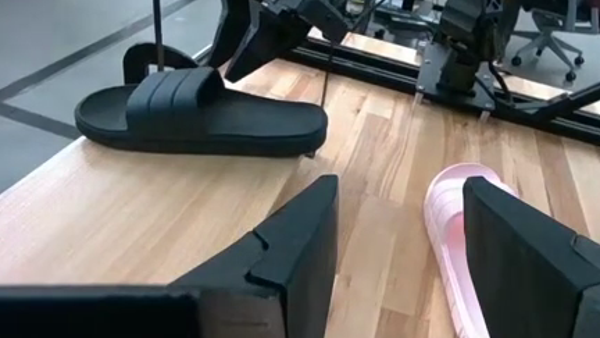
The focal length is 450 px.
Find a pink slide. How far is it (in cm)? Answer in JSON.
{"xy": [442, 209], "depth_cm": 47.9}
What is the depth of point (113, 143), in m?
0.435
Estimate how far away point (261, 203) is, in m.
0.406
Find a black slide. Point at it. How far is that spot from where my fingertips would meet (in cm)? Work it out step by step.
Where the fingertips would meet: at (408, 199), depth ≈ 11.0 cm
Black slide: at (177, 114), depth ≈ 43.2 cm
Ahead = object depth - fingertip depth = 43.2 - 11.0 = 32.2 cm
Right of the fingertips ≈ -19.3 cm
Down from the fingertips ≈ -2.5 cm
Distance = √(ahead² + right² + down²) = √(32.2² + (-19.3)² + (-2.5)²) = 37.6 cm
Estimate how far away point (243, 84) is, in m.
0.658
